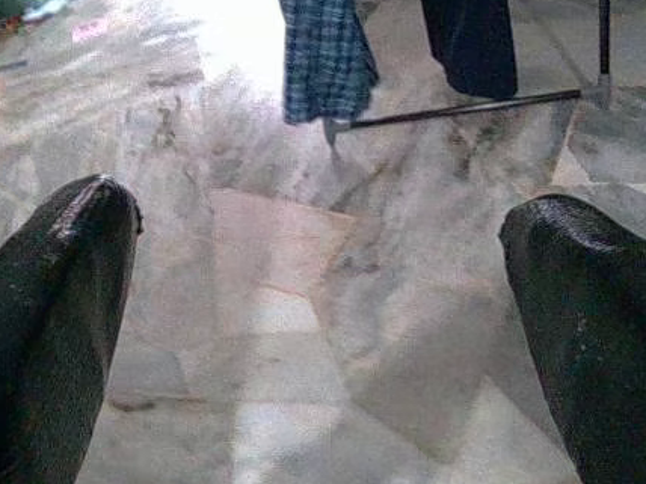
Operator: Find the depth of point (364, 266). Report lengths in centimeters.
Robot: 107.4 cm
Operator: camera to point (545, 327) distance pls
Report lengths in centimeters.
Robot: 9.5 cm
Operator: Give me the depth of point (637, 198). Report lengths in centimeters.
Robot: 107.7 cm
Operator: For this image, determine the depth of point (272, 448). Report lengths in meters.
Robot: 0.876 m
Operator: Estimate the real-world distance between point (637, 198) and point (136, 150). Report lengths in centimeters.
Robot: 106.9 cm
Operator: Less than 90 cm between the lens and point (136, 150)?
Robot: No
